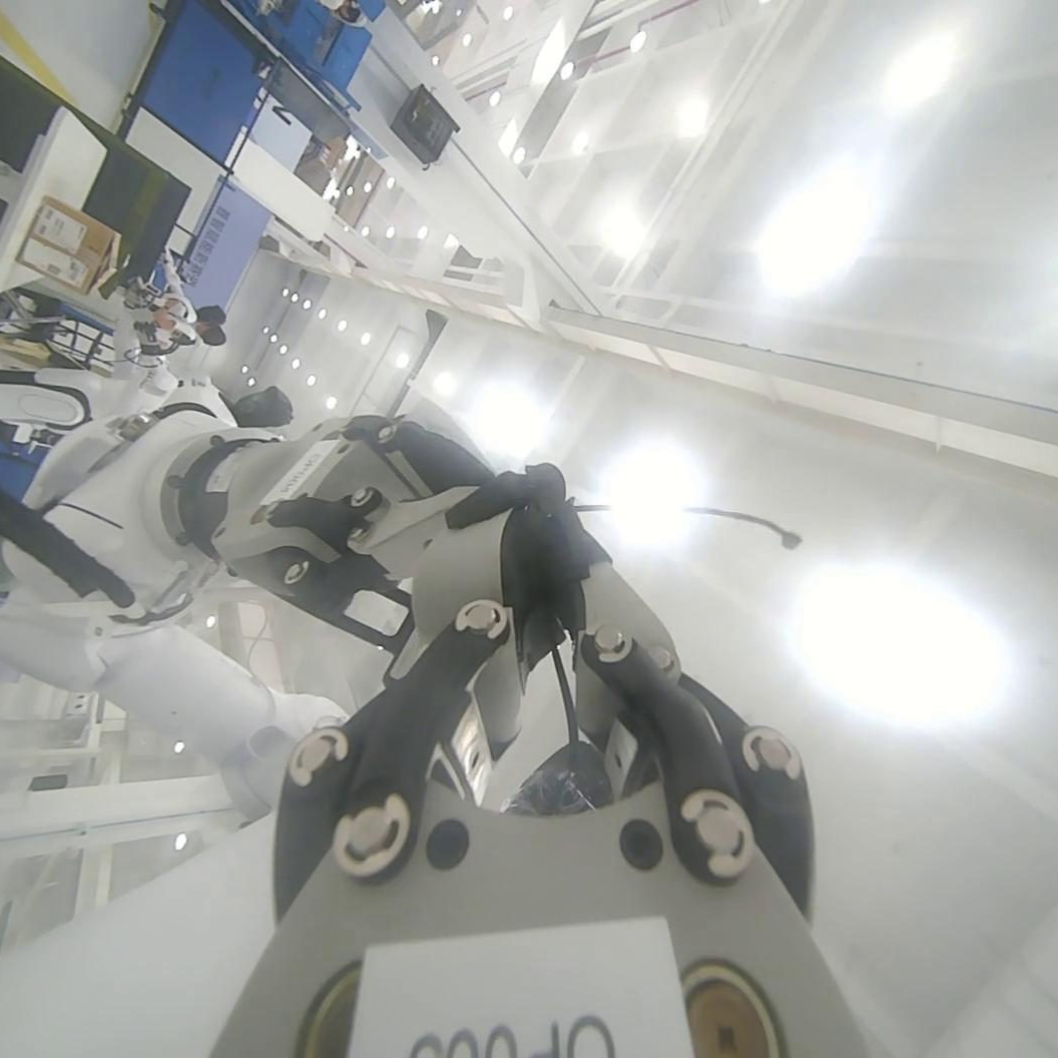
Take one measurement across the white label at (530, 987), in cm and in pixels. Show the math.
Physical size ≈ 3.4 cm
Edges: (361, 987), (679, 987)
Size in the image = 679 − 361 = 318 px
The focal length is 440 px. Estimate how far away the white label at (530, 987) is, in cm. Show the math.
Depth = focal length × physical size / size in the image = 440 × 3.4 / 318 = 4.7 cm
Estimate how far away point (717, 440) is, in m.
5.214
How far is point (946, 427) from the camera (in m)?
3.804
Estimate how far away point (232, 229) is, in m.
5.233
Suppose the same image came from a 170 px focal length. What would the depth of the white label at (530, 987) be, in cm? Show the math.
Depth = focal length × physical size / size in the image = 170 × 3.4 / 318 = 1.8 cm
